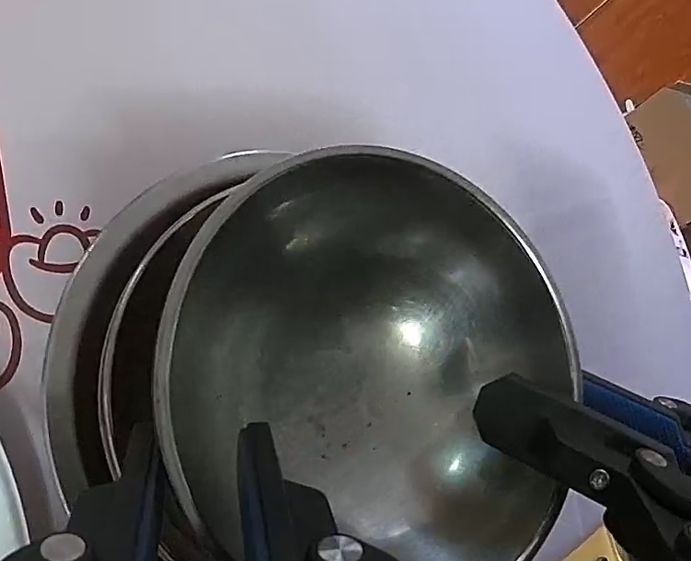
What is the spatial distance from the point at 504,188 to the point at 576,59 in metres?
0.183

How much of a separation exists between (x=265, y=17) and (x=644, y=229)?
29.0 centimetres

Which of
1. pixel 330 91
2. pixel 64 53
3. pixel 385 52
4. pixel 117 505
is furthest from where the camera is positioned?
pixel 385 52

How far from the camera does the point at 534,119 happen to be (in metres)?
0.336

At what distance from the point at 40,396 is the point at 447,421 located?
0.129m

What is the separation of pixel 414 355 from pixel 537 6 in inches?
14.25

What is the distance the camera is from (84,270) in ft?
0.442

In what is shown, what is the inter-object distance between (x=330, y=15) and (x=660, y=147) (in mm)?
1362

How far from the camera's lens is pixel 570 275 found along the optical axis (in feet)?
1.008

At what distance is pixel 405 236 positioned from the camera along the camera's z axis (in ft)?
0.508

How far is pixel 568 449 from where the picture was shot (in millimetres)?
118

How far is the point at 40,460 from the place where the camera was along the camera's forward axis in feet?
0.520

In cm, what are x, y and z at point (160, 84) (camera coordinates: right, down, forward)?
(-7.5, -8.4, 22.0)

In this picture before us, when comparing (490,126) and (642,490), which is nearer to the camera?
(642,490)

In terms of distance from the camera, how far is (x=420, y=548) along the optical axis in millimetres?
137

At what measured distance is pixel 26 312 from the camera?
0.557 feet

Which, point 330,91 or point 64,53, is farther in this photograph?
point 330,91

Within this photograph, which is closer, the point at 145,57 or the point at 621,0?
the point at 145,57

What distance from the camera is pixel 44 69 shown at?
0.648ft

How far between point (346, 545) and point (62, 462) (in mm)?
84

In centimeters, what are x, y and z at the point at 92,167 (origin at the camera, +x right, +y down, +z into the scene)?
(-9.4, -4.4, 19.6)

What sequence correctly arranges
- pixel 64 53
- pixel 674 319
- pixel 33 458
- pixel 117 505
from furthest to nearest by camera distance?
pixel 674 319 > pixel 64 53 > pixel 33 458 > pixel 117 505

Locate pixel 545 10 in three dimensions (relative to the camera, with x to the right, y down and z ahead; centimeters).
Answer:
(17.2, -21.1, 39.9)
